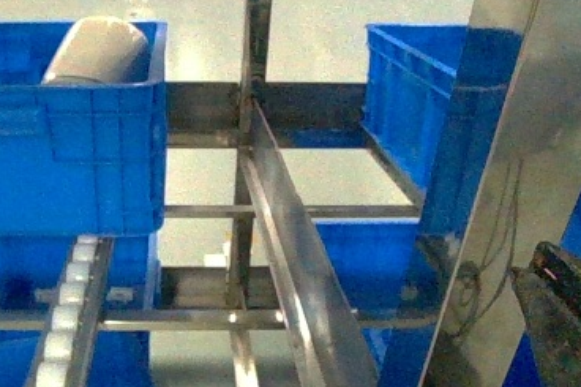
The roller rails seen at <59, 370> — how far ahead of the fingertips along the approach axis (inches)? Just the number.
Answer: 9.8
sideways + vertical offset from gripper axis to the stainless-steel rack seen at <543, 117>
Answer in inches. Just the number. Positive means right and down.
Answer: 4.1, 1.2
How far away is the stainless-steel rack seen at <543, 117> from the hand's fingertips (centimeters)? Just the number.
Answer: 15.0
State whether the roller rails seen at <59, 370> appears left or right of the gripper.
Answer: left
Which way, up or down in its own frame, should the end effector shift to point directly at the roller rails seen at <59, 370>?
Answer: down
